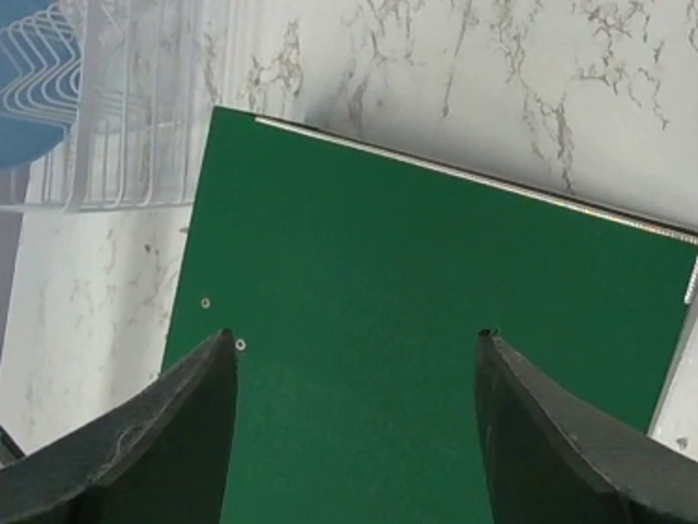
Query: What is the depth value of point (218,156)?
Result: approximately 434 mm
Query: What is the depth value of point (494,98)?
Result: approximately 390 mm
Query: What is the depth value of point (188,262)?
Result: approximately 451 mm
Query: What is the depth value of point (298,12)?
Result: approximately 510 mm
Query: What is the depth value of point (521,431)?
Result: approximately 106 mm
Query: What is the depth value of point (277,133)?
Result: approximately 413 mm
